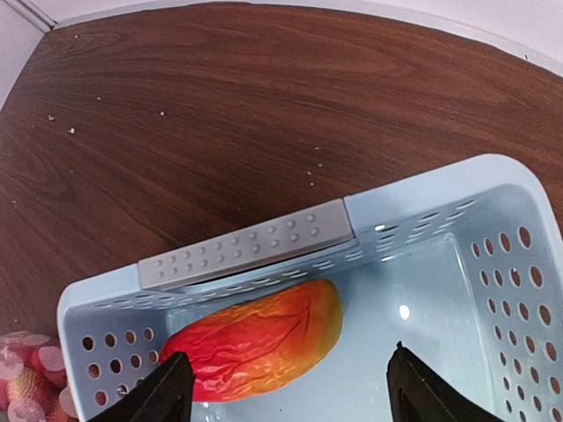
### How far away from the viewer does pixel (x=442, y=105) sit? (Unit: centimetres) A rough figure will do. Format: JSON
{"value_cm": 17}

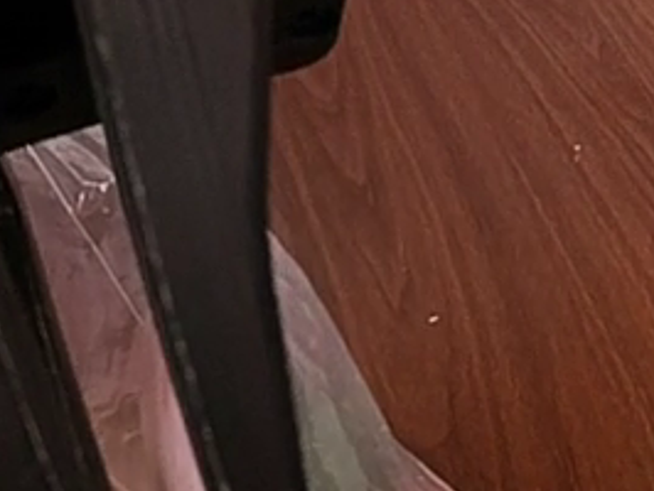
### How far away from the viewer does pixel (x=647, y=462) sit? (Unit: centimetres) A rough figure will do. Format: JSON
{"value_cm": 37}

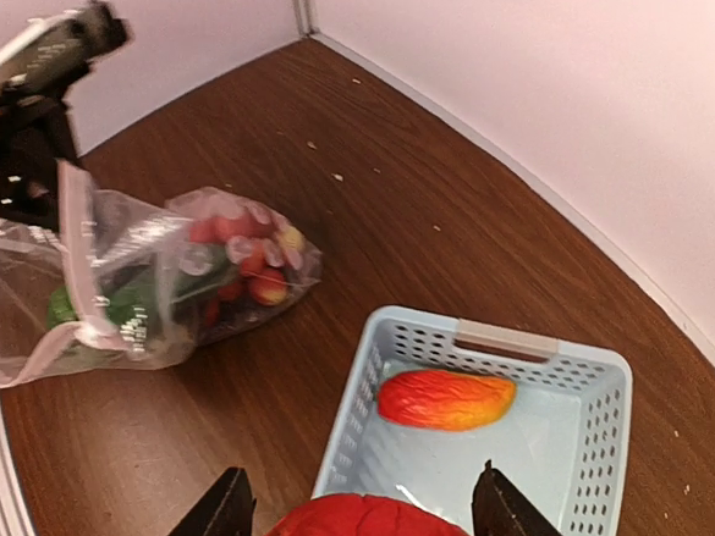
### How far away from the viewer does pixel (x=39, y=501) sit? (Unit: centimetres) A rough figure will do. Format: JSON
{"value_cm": 30}

